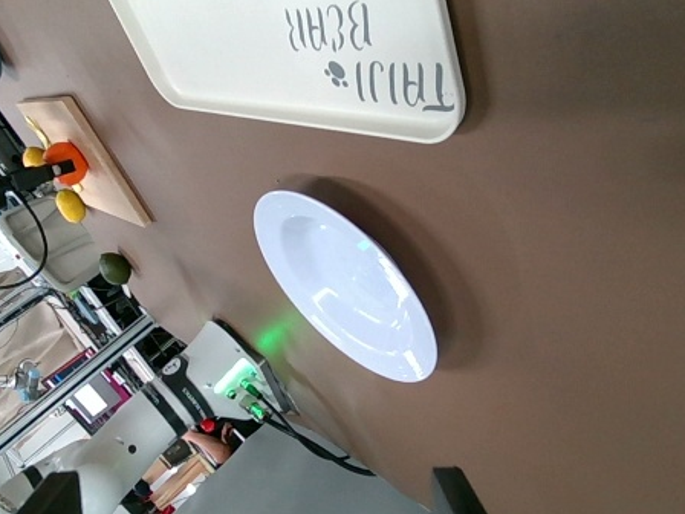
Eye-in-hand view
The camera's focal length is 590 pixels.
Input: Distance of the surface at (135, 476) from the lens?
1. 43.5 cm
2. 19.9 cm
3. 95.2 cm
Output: 3. 95.2 cm
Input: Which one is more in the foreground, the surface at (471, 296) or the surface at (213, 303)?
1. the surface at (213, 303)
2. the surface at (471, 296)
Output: 2. the surface at (471, 296)
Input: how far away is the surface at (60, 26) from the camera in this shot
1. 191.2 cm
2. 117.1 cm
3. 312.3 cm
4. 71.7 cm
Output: 4. 71.7 cm
